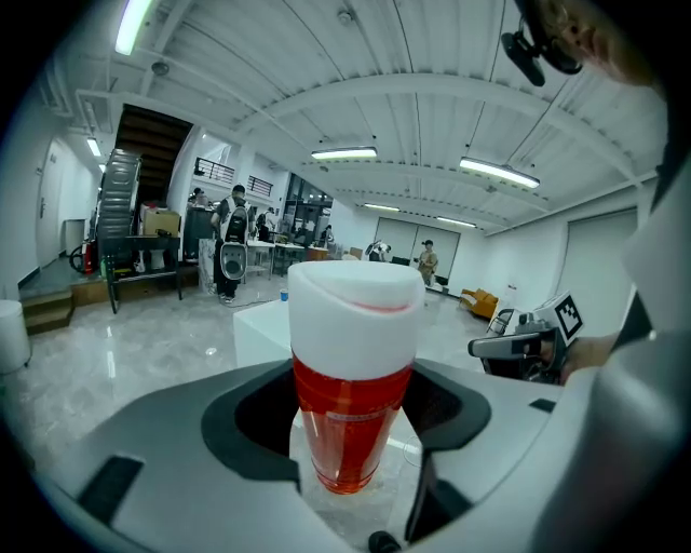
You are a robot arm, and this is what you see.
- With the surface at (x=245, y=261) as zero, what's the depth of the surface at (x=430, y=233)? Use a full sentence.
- Taking the surface at (x=245, y=261) as the reference, the surface at (x=430, y=233) is farther away by 2.92 m.
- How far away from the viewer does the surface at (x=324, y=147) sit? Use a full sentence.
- From where the picture was taken, the surface at (x=324, y=147) is about 2.71 m away.
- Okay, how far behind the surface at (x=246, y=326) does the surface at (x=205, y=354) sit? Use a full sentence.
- With the surface at (x=246, y=326) set to zero depth, the surface at (x=205, y=354) sits at 0.25 m.
